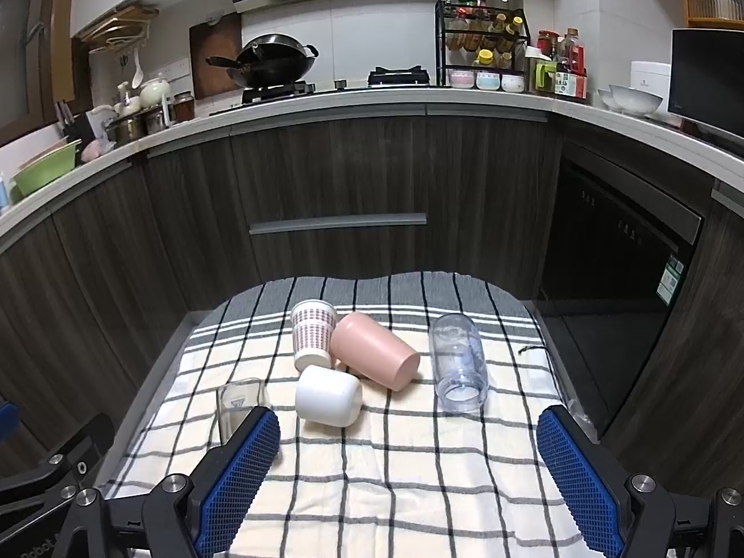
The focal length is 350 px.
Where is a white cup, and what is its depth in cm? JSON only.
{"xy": [327, 396], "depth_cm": 37.9}
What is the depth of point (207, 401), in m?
0.432
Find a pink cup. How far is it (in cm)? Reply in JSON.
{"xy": [369, 347], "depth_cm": 44.1}
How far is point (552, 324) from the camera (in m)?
1.097
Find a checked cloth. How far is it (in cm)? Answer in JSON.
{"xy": [413, 533], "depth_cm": 30.0}
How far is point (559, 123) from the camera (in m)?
0.848
